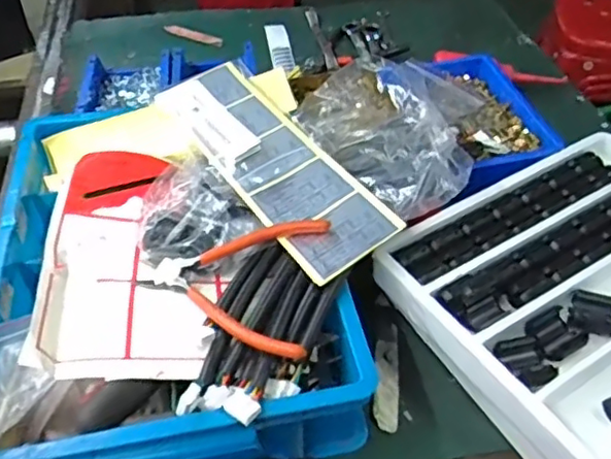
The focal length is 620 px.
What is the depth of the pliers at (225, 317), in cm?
46.1
